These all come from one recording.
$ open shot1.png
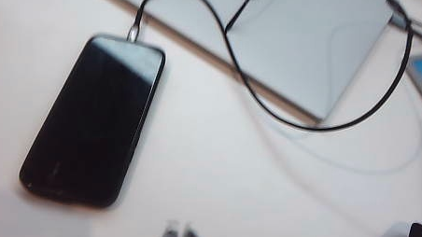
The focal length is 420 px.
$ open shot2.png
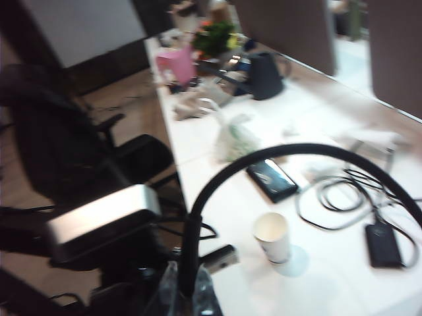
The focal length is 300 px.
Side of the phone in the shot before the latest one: left.
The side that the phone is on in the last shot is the right.
